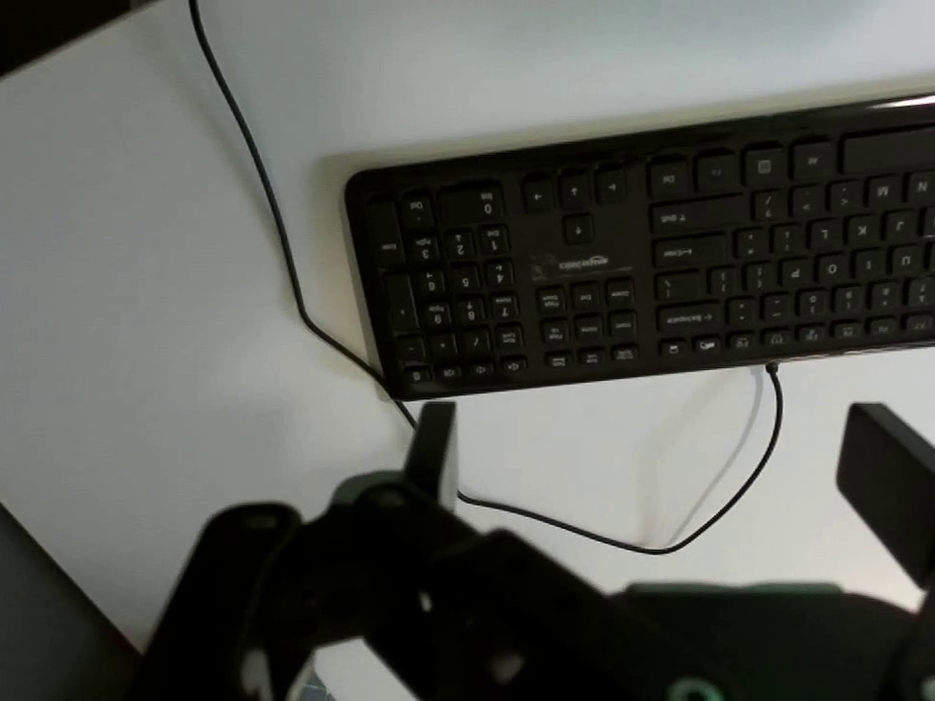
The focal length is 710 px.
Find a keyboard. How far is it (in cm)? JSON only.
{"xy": [900, 222], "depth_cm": 37.0}
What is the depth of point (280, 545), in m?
0.10
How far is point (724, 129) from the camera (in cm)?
36.0
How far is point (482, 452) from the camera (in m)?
0.48
